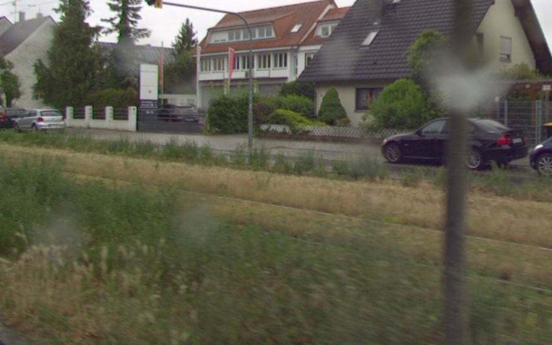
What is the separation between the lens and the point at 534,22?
3295 cm

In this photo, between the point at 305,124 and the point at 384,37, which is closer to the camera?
the point at 305,124

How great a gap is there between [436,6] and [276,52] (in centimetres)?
3473

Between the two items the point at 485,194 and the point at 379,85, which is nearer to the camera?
the point at 485,194

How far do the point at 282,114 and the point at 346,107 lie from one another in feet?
15.3

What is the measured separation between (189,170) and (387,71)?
16686mm

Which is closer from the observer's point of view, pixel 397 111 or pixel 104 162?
pixel 104 162

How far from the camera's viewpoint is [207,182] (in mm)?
12820

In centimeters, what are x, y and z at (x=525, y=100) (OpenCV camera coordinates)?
(1027, -281, 2507)

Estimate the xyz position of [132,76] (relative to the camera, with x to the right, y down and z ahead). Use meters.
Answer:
(-9.64, -6.41, 44.74)

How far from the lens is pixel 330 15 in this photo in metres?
66.6

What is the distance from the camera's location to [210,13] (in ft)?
78.8

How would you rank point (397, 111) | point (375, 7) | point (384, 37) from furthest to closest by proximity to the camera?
point (375, 7) → point (384, 37) → point (397, 111)

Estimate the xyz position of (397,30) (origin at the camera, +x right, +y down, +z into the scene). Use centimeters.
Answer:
(643, -728, 3293)

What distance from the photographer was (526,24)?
33.4 m

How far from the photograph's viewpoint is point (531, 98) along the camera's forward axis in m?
23.5

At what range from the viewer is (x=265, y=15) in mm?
74674

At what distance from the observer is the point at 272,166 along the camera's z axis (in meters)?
15.9

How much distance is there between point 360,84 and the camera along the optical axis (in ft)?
103

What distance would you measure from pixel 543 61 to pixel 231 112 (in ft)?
58.5

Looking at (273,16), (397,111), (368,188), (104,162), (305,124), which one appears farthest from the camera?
(273,16)

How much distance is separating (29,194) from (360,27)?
30.1 meters

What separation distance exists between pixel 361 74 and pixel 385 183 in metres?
19.7
